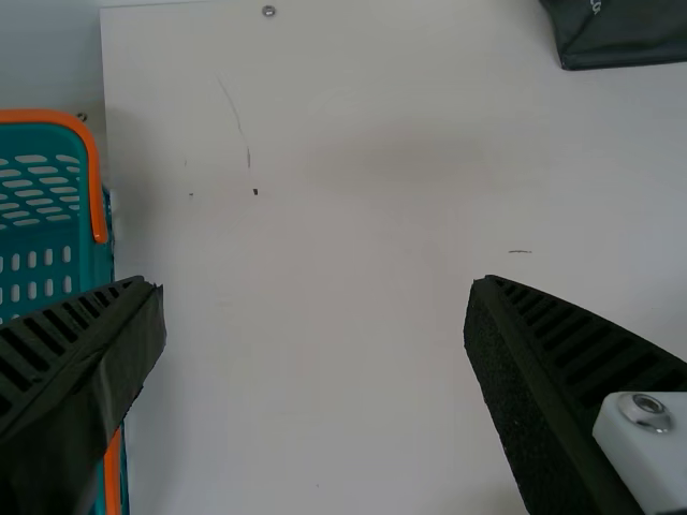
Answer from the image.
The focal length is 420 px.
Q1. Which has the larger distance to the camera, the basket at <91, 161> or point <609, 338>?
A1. The basket at <91, 161>

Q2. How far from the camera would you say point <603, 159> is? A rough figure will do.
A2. Around 437 millimetres

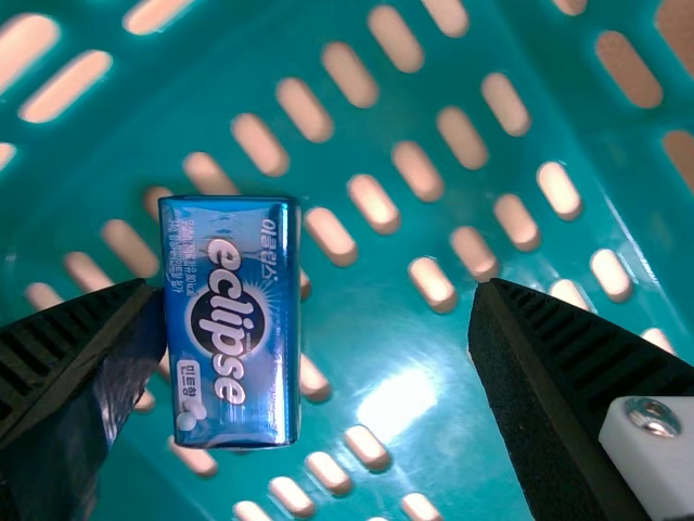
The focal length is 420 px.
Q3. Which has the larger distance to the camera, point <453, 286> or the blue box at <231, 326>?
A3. Point <453, 286>

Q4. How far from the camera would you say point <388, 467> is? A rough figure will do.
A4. Around 164 millimetres

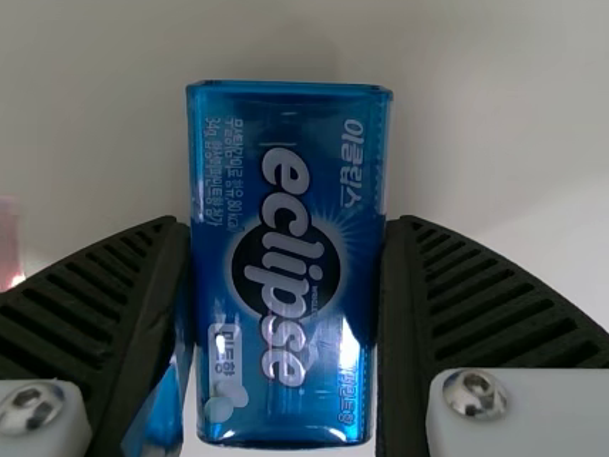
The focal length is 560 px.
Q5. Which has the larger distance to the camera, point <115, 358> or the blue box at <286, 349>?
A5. The blue box at <286, 349>

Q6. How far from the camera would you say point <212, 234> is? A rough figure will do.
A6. Around 109 millimetres

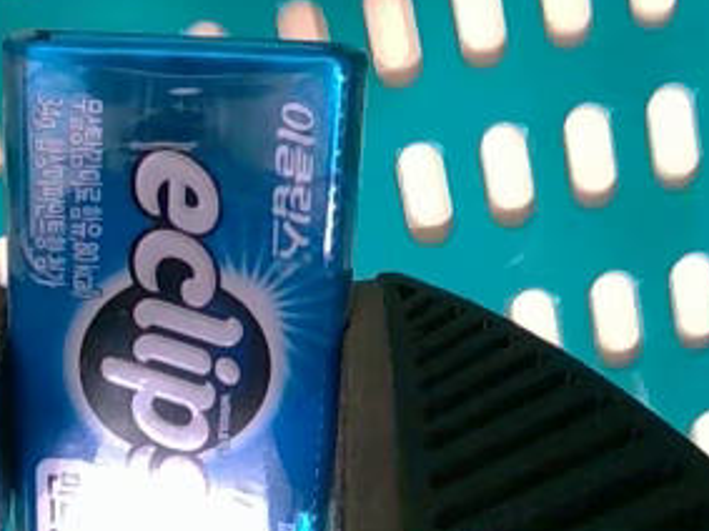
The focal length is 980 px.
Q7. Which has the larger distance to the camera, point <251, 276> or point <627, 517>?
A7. Point <251, 276>

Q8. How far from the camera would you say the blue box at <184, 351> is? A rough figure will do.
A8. Around 109 millimetres

